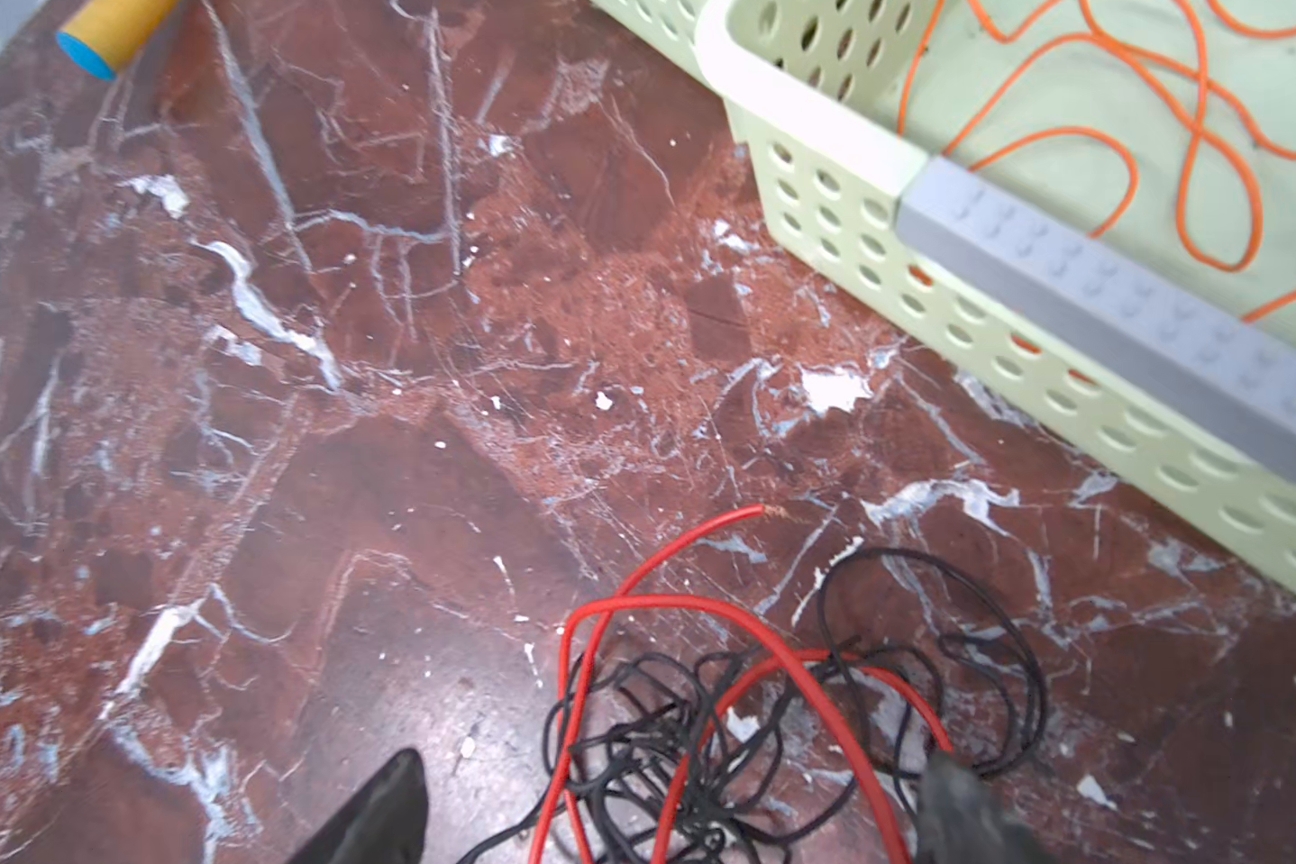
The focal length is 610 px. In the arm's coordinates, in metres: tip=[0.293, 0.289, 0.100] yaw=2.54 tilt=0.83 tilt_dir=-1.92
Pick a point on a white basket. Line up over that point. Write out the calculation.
White basket: pixel (852, 7)
Spot straight below the gripper: (740, 717)
Offset right in the image ≈ 0.048 m
Offset up in the image ≈ 0.181 m
Image right, in the arm's axes = (cos(yaw), sin(yaw)) = (cos(2.54), sin(2.54)) = (-0.824, 0.566)
Image up, in the arm's axes = (-sin(yaw), cos(yaw)) = (-0.566, -0.824)
Move = offset right * image right + offset up * image up = 0.048 * (-0.824, 0.566) + 0.181 * (-0.566, -0.824) = (-0.142, -0.122) m
New position = tip + move = (0.293, 0.289) + (-0.142, -0.122) = (0.151, 0.167) m
Distance to move = sqrt((-0.142)^2 + (-0.122)^2) = 0.187 m
Lined up before moving (within 0.02 m)? 0.187 >= 0.02, so no
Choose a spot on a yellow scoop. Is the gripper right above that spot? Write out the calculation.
Yellow scoop: pixel (119, 18)
Spot straight below the gripper: (740, 717)
Offset right in the image ≈ -0.303 m
Offset up in the image ≈ 0.310 m
Image right, in the arm's axes = (cos(yaw), sin(yaw)) = (cos(2.54), sin(2.54)) = (-0.824, 0.566)
Image up, in the arm's axes = (-sin(yaw), cos(yaw)) = (-0.566, -0.824)
Move = offset right * image right + offset up * image up = -0.303 * (-0.824, 0.566) + 0.310 * (-0.566, -0.824) = (0.074, -0.427) m
New position = tip + move = (0.293, 0.289) + (0.074, -0.427) = (0.367, -0.138) m
Distance to move = sqrt(0.074^2 + (-0.427)^2) = 0.433 m
Lined up (within 0.02 m)? 0.433 >= 0.02, so no
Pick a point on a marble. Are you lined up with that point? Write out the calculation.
Marble: pixel (311, 338)
Spot straight below the gripper: (740, 717)
Offset right in the image ≈ -0.175 m
Offset up in the image ≈ 0.135 m
Image right, in the arm's axes = (cos(yaw), sin(yaw)) = (cos(2.54), sin(2.54)) = (-0.824, 0.566)
Image up, in the arm's axes = (-sin(yaw), cos(yaw)) = (-0.566, -0.824)
Move = offset right * image right + offset up * image up = -0.175 * (-0.824, 0.566) + 0.135 * (-0.566, -0.824) = (0.068, -0.210) m
New position = tip + move = (0.293, 0.289) + (0.068, -0.210) = (0.361, 0.079) m
Distance to move = sqrt(0.068^2 + (-0.210)^2) = 0.221 m
Lined up (within 0.02 m)? 0.221 >= 0.02, so no
